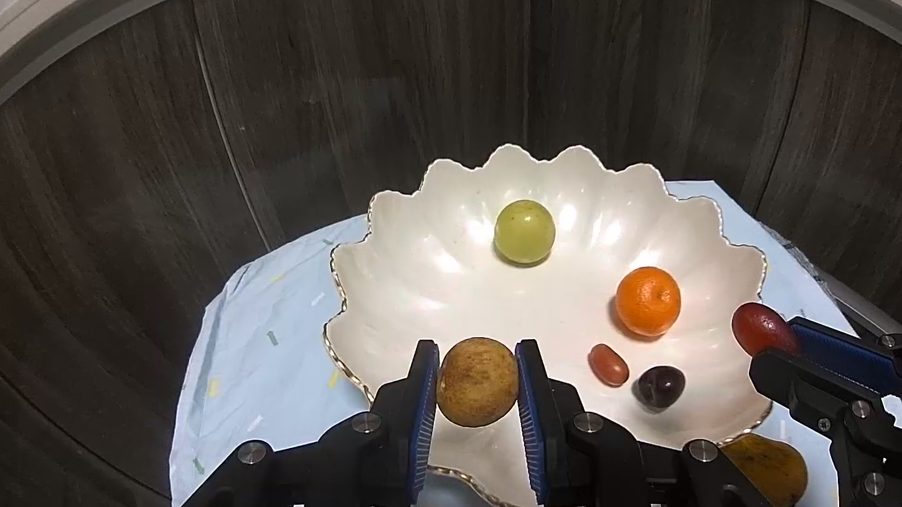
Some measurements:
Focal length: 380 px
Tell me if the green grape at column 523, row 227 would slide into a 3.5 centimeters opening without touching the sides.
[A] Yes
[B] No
[B] No
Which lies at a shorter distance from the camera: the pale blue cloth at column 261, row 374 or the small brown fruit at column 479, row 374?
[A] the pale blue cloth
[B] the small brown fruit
[B] the small brown fruit
